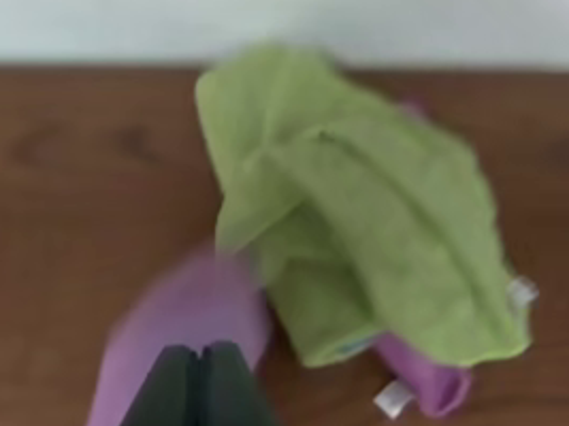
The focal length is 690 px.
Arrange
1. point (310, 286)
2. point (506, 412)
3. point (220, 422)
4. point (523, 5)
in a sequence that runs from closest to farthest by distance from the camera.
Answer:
point (220, 422), point (310, 286), point (506, 412), point (523, 5)

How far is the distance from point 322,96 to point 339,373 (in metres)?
0.23

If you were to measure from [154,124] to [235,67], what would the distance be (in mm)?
92

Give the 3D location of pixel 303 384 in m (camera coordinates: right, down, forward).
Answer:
(0.012, 0.125, 0.532)

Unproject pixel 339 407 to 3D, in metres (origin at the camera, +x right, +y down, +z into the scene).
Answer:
(0.038, 0.140, 0.529)

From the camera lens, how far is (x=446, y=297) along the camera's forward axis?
1.682 feet

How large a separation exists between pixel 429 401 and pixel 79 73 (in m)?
0.40

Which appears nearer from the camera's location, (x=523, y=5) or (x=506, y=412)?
(x=506, y=412)

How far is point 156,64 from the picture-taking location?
24.96 inches

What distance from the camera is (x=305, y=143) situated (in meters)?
0.52

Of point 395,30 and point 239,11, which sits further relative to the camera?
point 395,30

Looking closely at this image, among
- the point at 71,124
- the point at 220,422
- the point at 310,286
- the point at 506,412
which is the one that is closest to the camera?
the point at 220,422

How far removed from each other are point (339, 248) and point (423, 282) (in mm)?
61

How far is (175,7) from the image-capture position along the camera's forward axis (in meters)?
0.60

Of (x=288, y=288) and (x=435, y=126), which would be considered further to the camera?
(x=435, y=126)

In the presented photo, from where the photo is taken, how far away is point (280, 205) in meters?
0.52

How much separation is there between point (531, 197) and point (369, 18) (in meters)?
0.21

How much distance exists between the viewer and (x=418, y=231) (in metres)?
0.52

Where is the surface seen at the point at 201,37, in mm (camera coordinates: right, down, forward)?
(-79, -166, 638)

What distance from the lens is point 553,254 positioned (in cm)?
61.2

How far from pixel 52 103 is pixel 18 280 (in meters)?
0.17

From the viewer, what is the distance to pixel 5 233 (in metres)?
0.54

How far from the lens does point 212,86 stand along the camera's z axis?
0.61 metres
